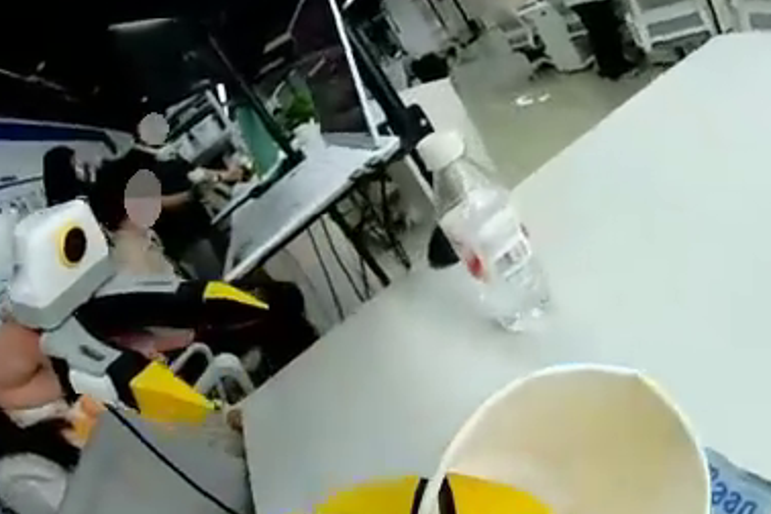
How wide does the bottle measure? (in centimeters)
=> Approximately 5.1 cm
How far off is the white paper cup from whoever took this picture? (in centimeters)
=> Approximately 10.6 cm
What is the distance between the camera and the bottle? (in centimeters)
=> Approximately 30.4 cm
